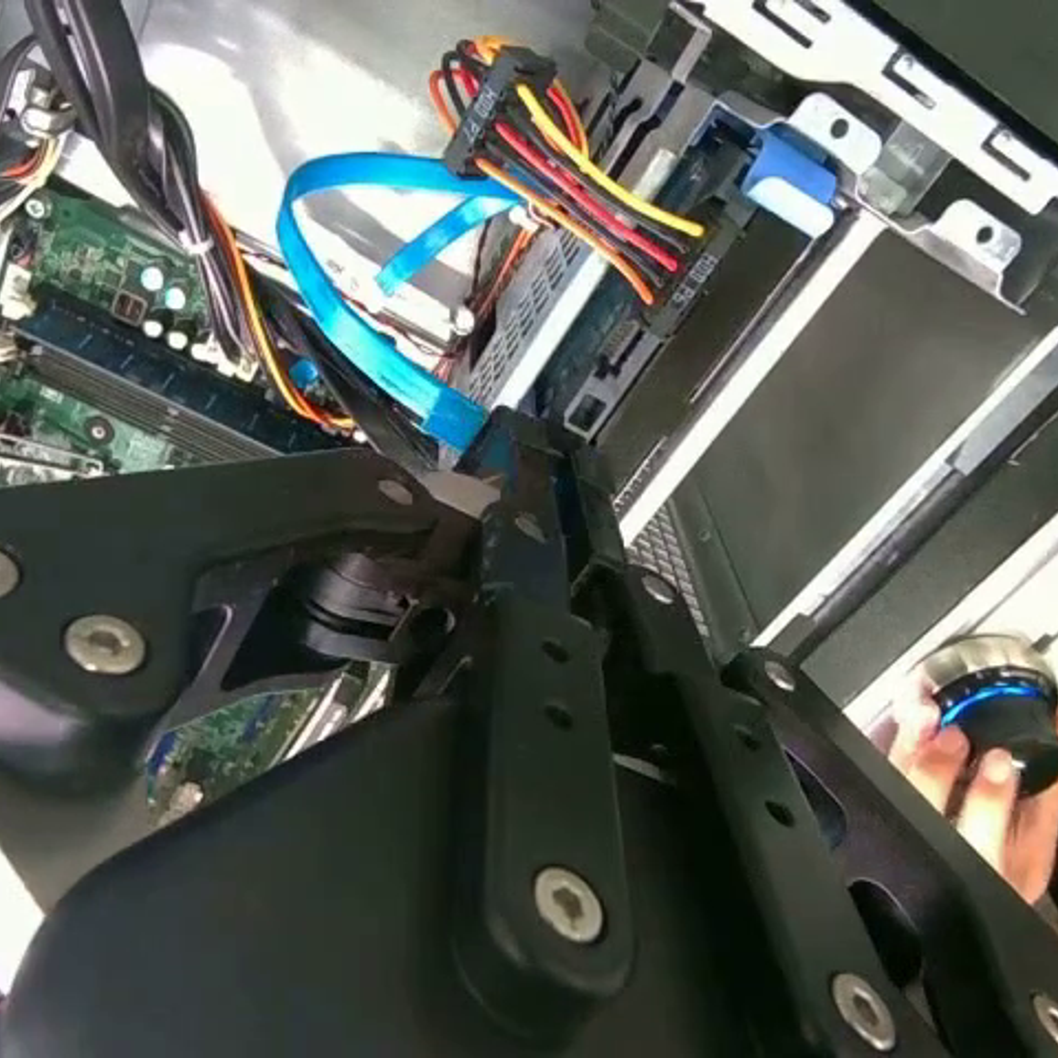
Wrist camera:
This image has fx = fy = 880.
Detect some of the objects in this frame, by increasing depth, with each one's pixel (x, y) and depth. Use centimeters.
1. multicolored power cable: [536, 146]; 15.8 cm
2. black cable bundle: [91, 49]; 17.7 cm
3. black cable bundle: [389, 428]; 26.9 cm
4. green motherboard: [82, 250]; 30.2 cm
5. black RAM module: [208, 415]; 31.1 cm
6. green motherboard: [212, 757]; 43.6 cm

